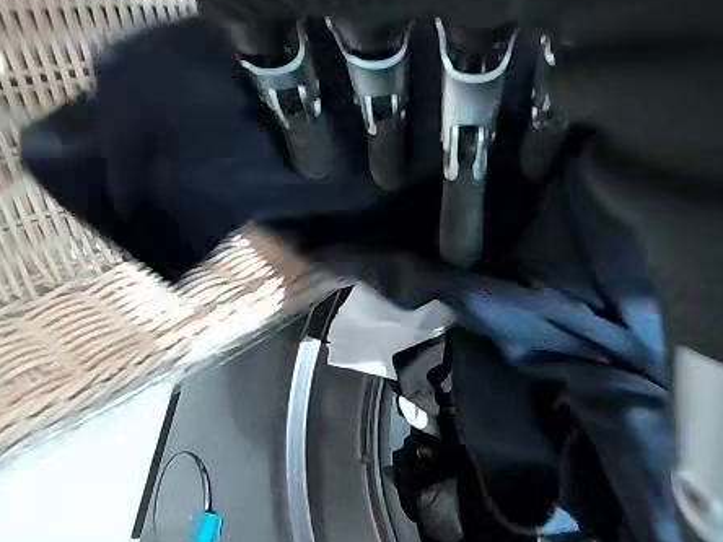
Q: How far is the surface at <243, 425> from me, looking through this camera? Measure in millimeters.
A: 528 millimetres
Q: How far is the surface at <315, 124> from me, looking through this camera? Measure in millimeters.
A: 134 millimetres
Q: How far is the surface at <20, 451> from me, looking through this camera? Measure in millimeters.
A: 202 millimetres
Q: How far is the surface at <134, 490> from me, looking through this camera? Measure in millimeters.
A: 628 millimetres
Q: How far is the surface at <319, 427> from me, looking through this camera? Measure in millimeters.
A: 475 millimetres
Q: How far is the surface at <100, 80> from me, looking through this camera? Measure in millimeters.
A: 147 millimetres
